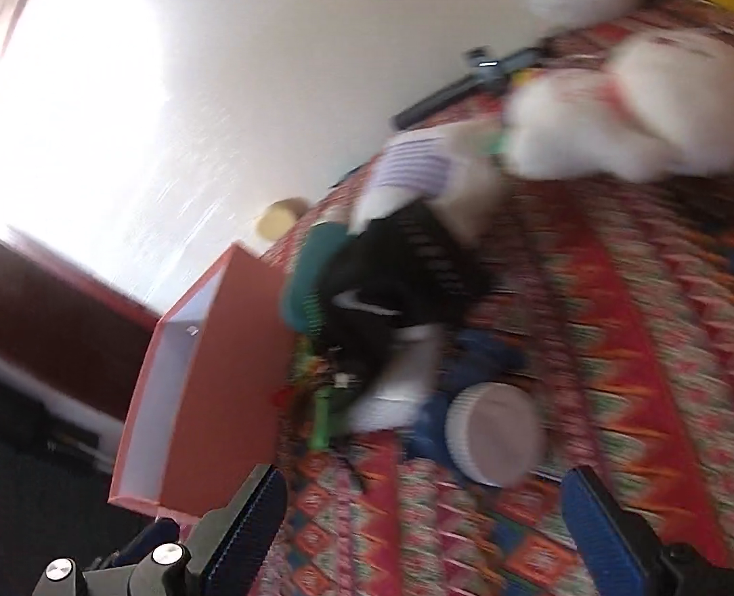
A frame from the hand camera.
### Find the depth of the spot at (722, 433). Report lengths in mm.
153

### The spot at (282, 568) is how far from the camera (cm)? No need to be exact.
35

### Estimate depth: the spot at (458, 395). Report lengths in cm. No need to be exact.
27

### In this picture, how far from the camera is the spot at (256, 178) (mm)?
801

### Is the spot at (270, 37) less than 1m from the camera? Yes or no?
Yes.

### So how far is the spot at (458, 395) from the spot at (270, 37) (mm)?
641

